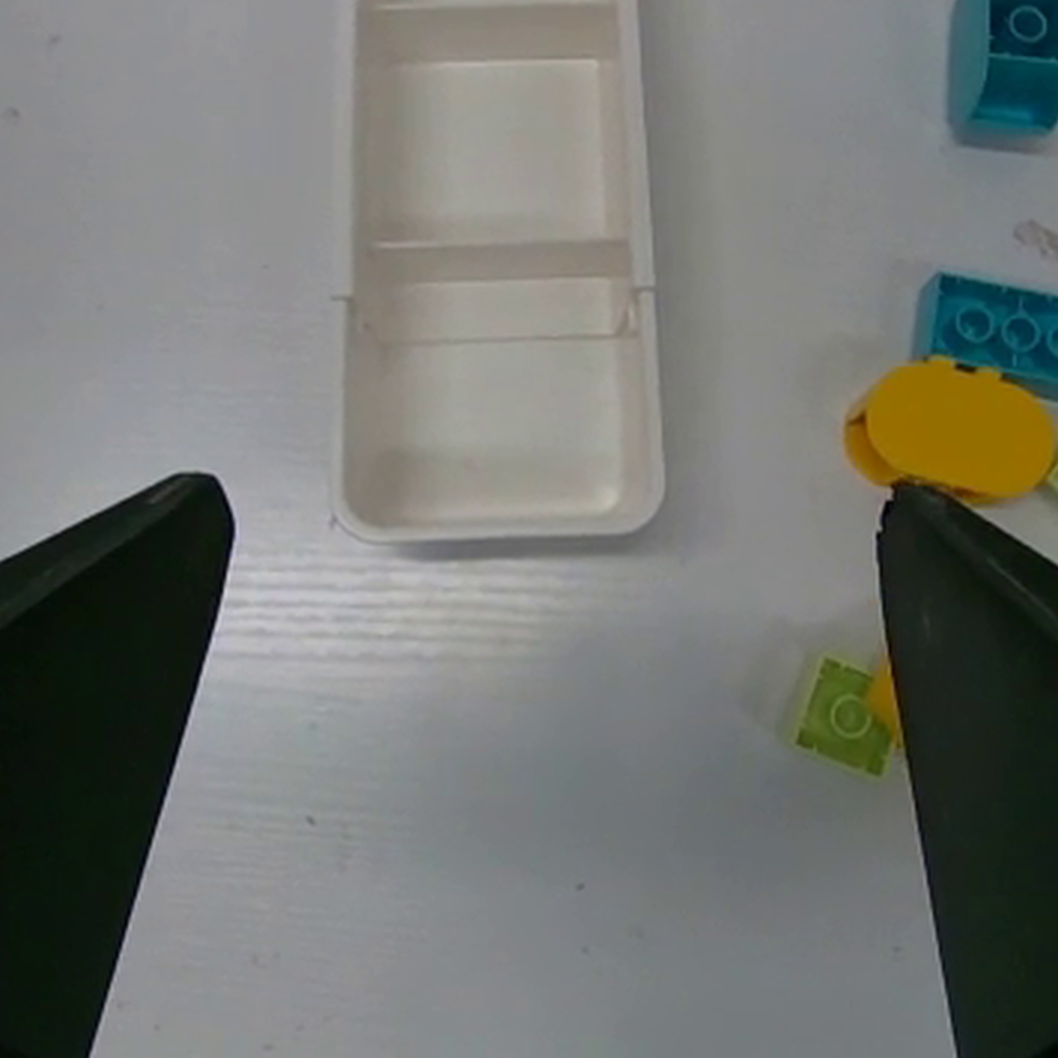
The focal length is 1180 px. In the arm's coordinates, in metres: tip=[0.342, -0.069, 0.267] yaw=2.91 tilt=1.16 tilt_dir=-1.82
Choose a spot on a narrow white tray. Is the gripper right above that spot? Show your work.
Narrow white tray: at (493, 165)
Going straight down, the gripper lands at: (527, 632)
Gap right in the picture: about -0.017 m
Gap up in the picture: about 0.167 m
Picture right, in the arm's axes = (cos(yaw), sin(yaw)) = (cos(2.91), sin(2.91)) = (-0.973, 0.230)
Picture up, in the arm's axes = (-sin(yaw), cos(yaw)) = (-0.230, -0.973)
Move = gap right * picture right + gap up * picture up = -0.017 * (-0.973, 0.230) + 0.167 * (-0.230, -0.973) = (-0.022, -0.166) m
New position = tip + move = (0.342, -0.069) + (-0.022, -0.166) = (0.320, -0.235) m
Distance to move = sqrt((-0.022)^2 + (-0.166)^2) = 0.167 m
Lined up (within 0.02 m)? 0.167 >= 0.02, so no
